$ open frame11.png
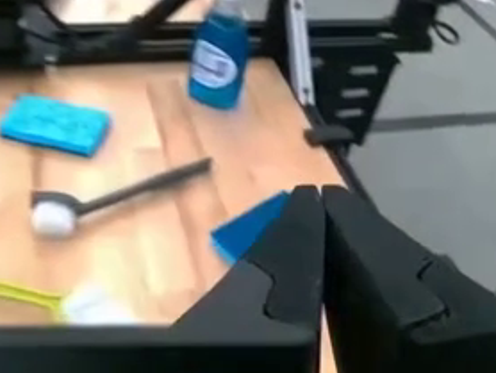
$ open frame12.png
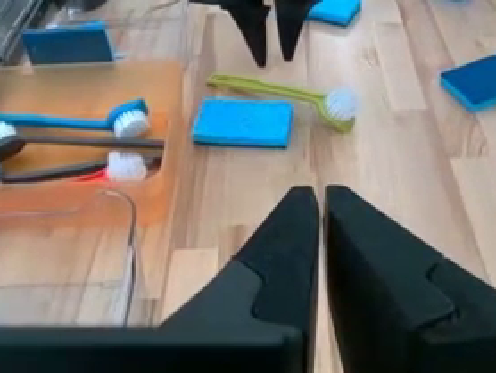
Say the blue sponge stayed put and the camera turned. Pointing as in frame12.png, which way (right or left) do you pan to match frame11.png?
Right

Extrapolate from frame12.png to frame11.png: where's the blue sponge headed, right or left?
Left

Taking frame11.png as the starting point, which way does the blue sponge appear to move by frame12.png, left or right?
Right

